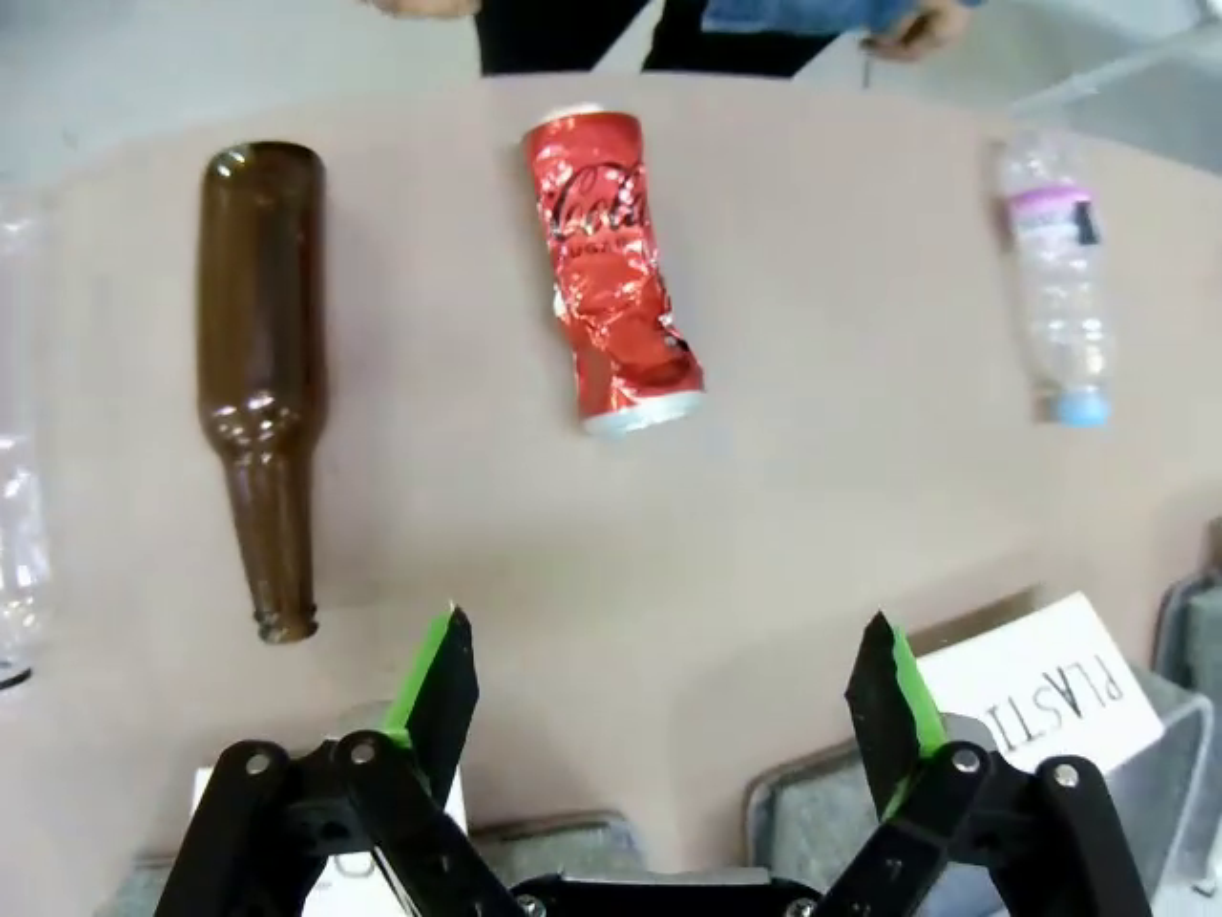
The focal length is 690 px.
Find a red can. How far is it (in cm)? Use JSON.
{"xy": [638, 371], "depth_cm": 26.4}
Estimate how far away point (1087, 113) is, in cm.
117.4
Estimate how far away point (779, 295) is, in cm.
33.0
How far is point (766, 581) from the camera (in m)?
0.330
